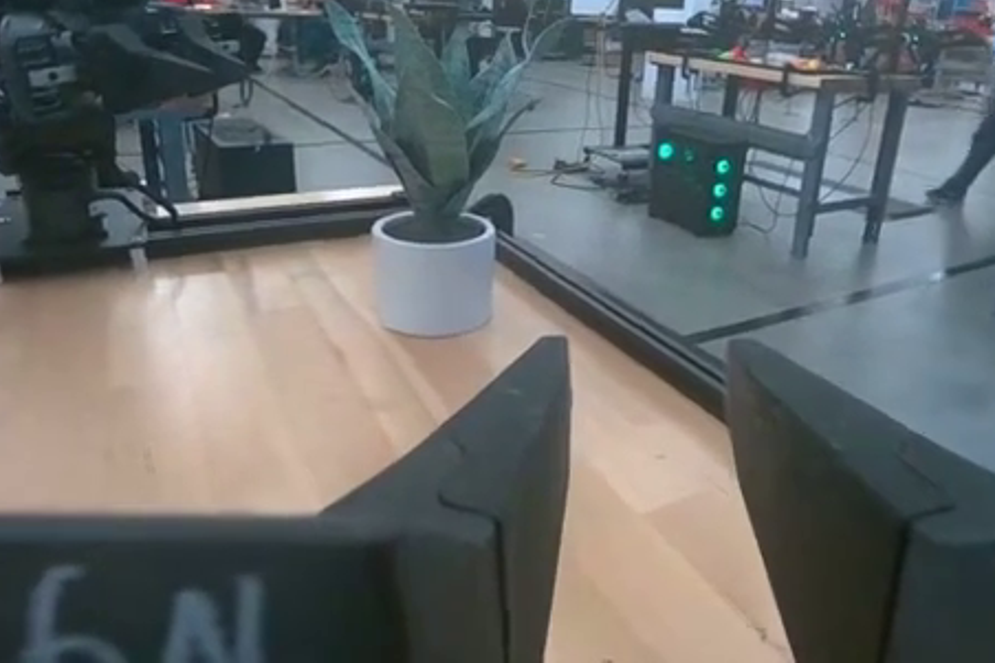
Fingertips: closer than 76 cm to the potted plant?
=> yes
